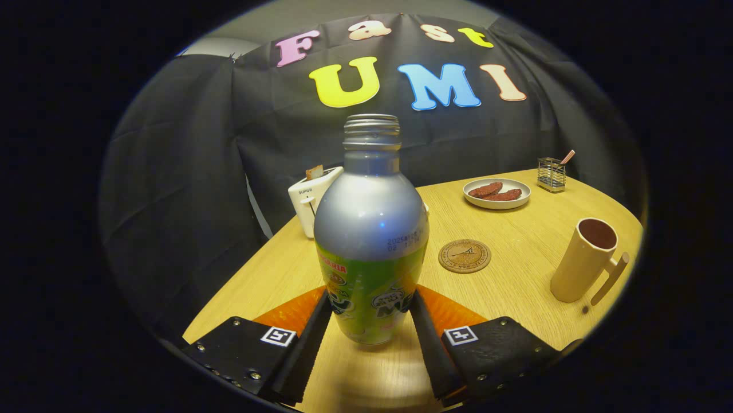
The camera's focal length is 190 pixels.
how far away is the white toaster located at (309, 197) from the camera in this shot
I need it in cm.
41.0 cm
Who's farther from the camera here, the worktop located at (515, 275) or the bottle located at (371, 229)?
The worktop
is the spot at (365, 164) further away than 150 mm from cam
No
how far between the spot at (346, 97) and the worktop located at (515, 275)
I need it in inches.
33.0 in
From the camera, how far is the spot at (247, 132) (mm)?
667 mm
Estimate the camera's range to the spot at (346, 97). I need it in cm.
62.5 cm
